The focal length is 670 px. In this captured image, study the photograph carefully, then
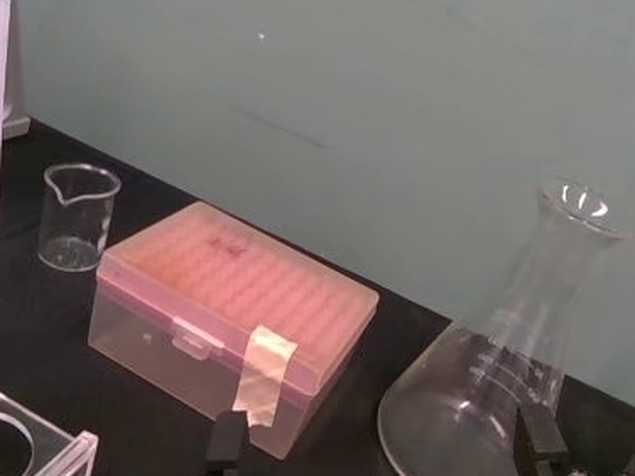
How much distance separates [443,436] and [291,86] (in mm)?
482

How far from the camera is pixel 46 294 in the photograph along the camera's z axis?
356 millimetres

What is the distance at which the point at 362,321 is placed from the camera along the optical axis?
32.9cm

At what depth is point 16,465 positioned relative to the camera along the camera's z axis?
27.2 cm

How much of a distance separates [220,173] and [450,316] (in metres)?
0.31

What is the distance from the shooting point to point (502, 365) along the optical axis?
29.0cm

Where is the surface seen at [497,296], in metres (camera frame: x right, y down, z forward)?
(0.080, 0.026, 0.294)

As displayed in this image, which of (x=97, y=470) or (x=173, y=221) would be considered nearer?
(x=97, y=470)

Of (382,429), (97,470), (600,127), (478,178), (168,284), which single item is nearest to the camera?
(97,470)

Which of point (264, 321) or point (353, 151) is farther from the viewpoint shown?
point (353, 151)

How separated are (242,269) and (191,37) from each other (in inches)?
18.76

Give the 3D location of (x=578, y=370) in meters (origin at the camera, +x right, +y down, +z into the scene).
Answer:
(0.276, 0.140, 0.700)

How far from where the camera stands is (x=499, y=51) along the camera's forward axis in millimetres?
616

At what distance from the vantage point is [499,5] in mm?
601

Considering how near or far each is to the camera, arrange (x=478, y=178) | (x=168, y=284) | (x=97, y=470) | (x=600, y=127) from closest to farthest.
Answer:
1. (x=97, y=470)
2. (x=168, y=284)
3. (x=600, y=127)
4. (x=478, y=178)

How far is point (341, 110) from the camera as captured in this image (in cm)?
69.8

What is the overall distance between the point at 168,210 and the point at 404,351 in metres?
0.19

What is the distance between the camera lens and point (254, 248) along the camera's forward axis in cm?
35.0

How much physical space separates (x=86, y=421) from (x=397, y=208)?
0.47m

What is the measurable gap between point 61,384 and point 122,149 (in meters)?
0.56

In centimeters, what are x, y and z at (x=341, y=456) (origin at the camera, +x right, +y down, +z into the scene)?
(1.2, 10.5, 32.6)

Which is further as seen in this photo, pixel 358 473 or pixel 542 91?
pixel 542 91

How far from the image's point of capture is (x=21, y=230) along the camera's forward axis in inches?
15.50
